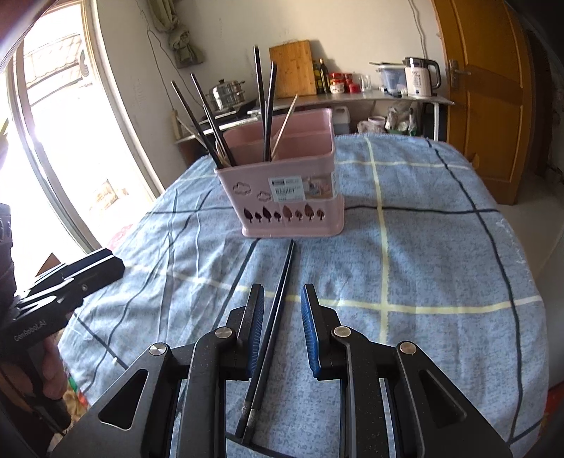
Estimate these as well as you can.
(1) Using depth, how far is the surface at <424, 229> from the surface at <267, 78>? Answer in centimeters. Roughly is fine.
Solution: 163 centimeters
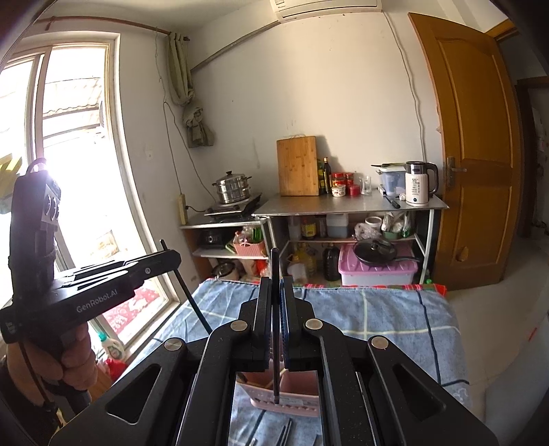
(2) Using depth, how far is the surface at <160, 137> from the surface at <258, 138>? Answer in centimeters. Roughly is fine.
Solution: 77 centimeters
